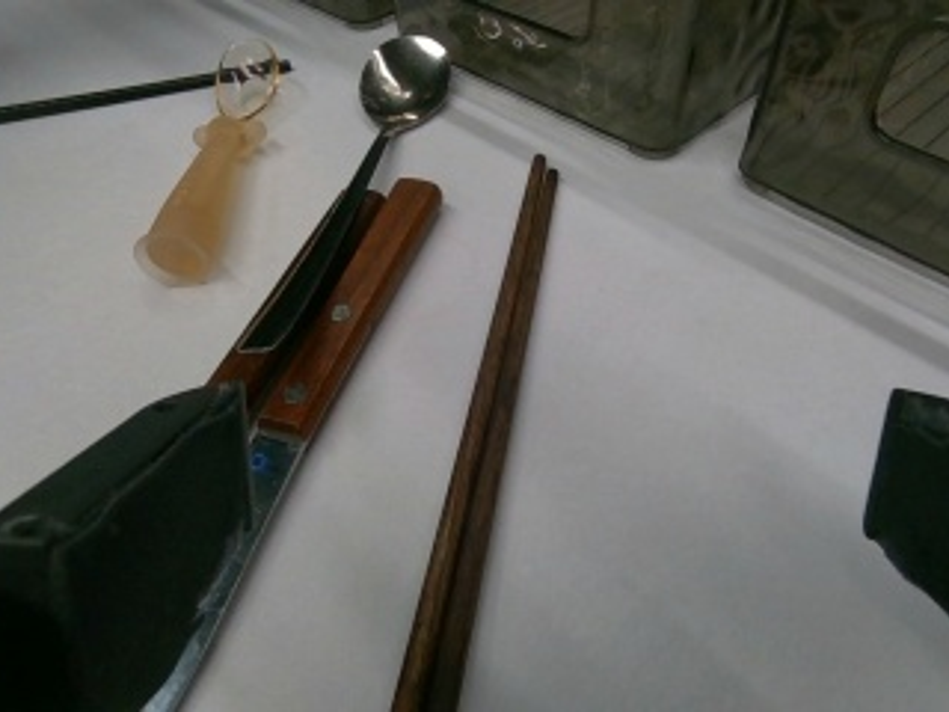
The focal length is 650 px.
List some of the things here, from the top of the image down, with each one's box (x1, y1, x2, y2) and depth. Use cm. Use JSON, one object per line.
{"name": "transparent gray plastic bin", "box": [397, 0, 780, 154], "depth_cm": 20.7}
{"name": "metal spoon", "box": [240, 36, 451, 353], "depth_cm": 24.9}
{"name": "beige rubber dropper", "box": [133, 39, 282, 285], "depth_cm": 19.1}
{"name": "brown wooden chopstick", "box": [391, 154, 558, 712], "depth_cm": 12.1}
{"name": "knife with wooden handle", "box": [145, 178, 442, 712], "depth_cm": 15.9}

